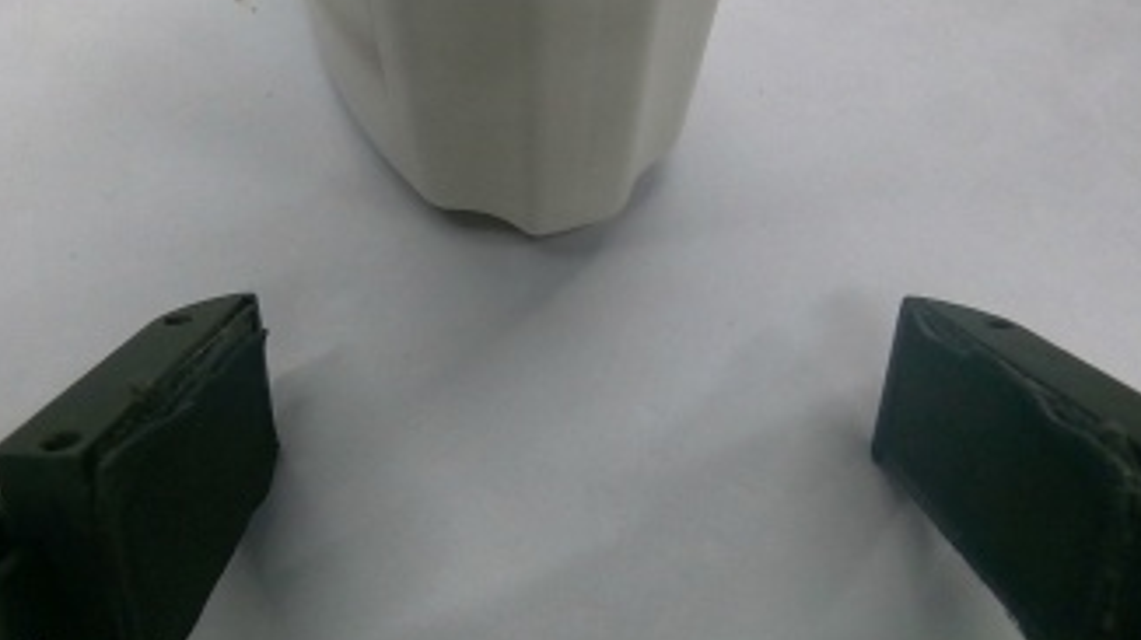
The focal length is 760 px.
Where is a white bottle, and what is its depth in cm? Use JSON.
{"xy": [509, 40], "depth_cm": 8.2}
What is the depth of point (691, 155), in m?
0.124
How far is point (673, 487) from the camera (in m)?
0.102
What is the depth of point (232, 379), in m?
0.081
